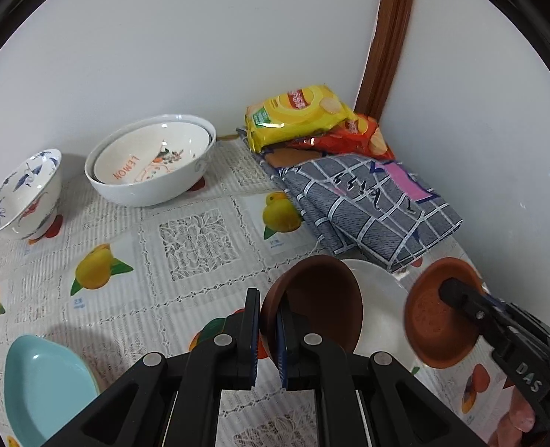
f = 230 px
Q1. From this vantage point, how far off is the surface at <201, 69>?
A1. 31.9 centimetres from the camera.

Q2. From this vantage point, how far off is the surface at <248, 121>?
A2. 36.2 centimetres from the camera.

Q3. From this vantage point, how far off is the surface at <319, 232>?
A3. 27.2 centimetres from the camera.

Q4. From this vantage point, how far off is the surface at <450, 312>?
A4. 11.7 centimetres from the camera.

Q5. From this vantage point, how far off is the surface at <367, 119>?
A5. 39.0 centimetres from the camera.

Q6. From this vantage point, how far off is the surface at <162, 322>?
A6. 18.4 centimetres from the camera.

